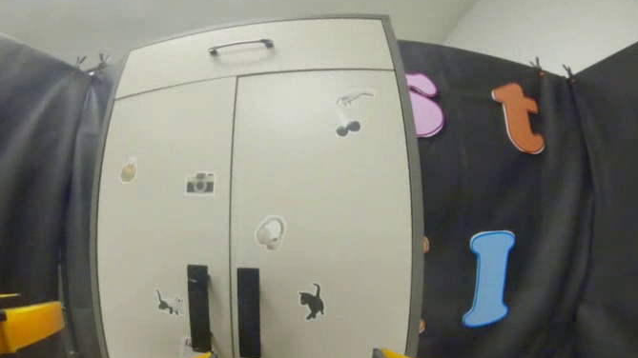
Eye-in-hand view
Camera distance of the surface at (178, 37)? It's roughly 499 millimetres from the lens.
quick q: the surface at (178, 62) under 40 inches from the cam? yes
